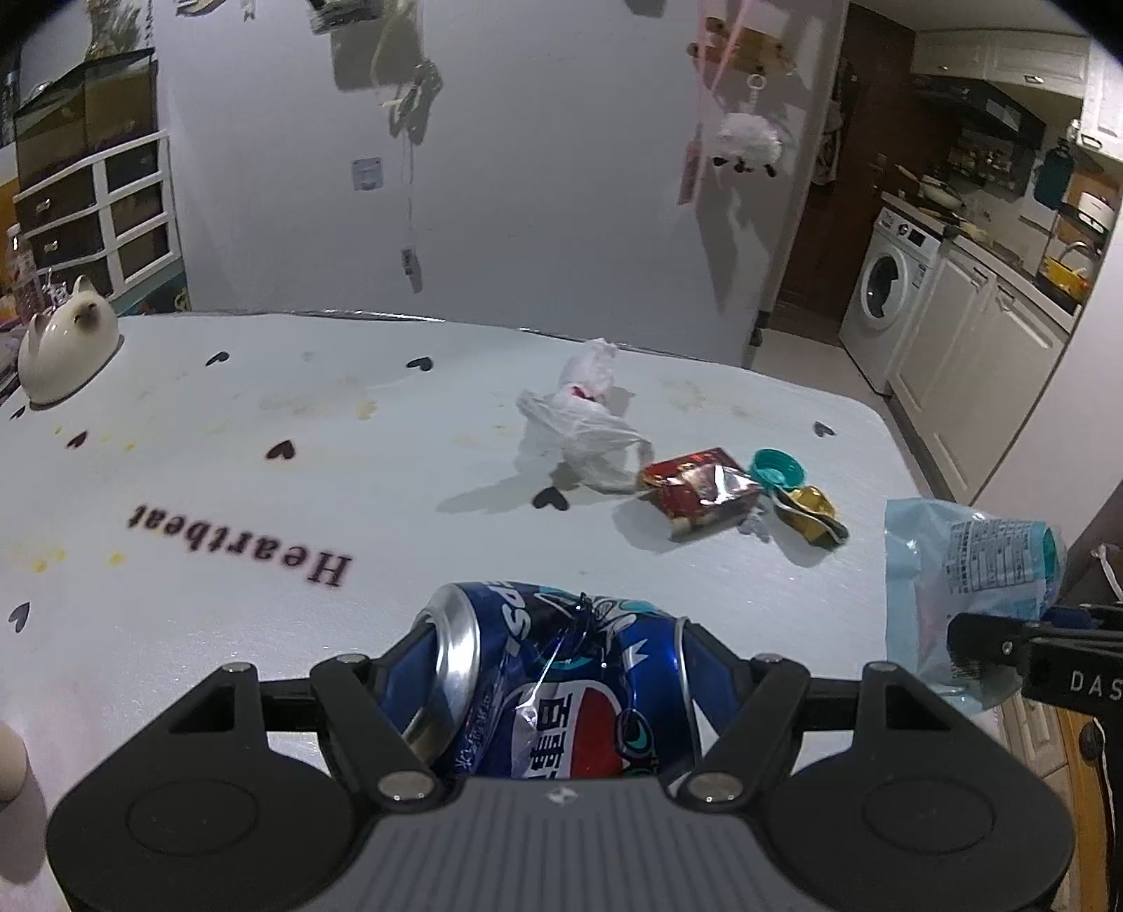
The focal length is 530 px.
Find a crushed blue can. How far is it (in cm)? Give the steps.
Pixel: (552, 682)
Opposite edges: (435, 681), (687, 679)
Apparent span = √((687 - 435)² + (681 - 679)²) = 252 px
True span ≈ 6.4 cm
Depth = focal length · true span / apparent span = 530 · 6.4 / 252 = 13.5 cm
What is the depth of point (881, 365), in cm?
206.8
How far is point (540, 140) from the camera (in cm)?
63.0
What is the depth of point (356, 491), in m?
0.379
